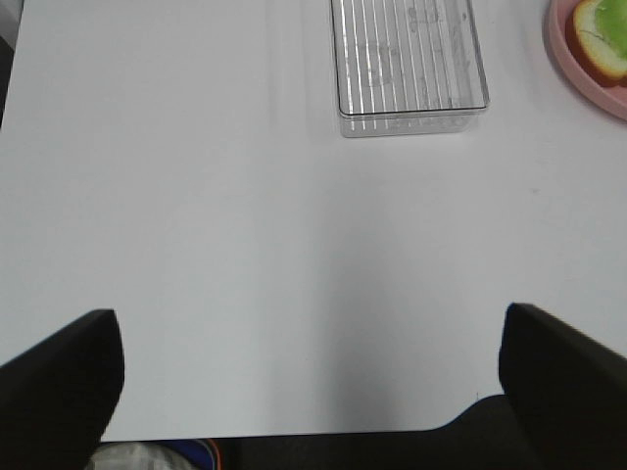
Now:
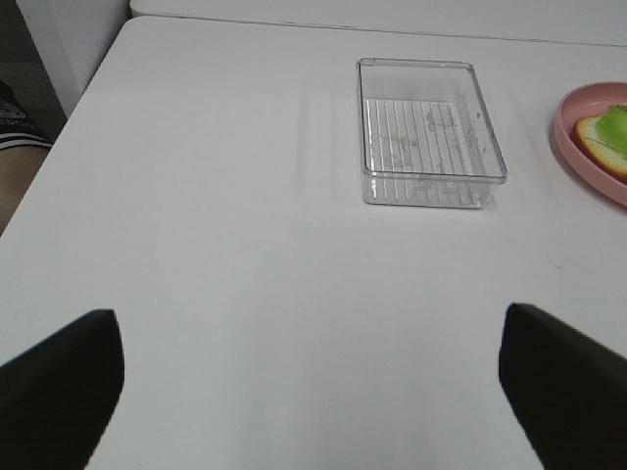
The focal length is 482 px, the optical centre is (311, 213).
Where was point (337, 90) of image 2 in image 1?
out of view
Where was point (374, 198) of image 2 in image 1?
[353, 131]
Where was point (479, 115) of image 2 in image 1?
[465, 16]
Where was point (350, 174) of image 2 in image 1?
[326, 103]
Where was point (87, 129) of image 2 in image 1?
[36, 75]
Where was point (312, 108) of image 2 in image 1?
[278, 14]
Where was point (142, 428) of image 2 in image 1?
[161, 393]
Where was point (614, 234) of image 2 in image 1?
[598, 145]
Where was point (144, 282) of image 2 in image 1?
[135, 254]
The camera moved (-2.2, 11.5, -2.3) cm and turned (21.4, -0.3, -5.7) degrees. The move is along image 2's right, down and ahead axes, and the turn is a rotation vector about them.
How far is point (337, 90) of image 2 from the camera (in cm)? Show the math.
Match in image 1: out of view, so can't triangulate
Estimated depth ≈ 60.0 cm
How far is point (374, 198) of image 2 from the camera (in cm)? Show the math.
Match in image 1: (353, 131)
Lens distortion: small
Corrected for the turn = (353, 131) rotated by (-21.4, 0.3, 5.7) degrees = (355, 318)
Disparity in y = 318 - 198 = 120 px
Pixels from centre = 318 - 213 = 105 px
Depth = (focal length * move down - pixels from centre * move ahead) / disparity = (482 * 11.5 - 105 * (-2.3)) / 120 = (5543 - (-241.5)) / 120 = 5784.5 / 120 = 48.2 cm
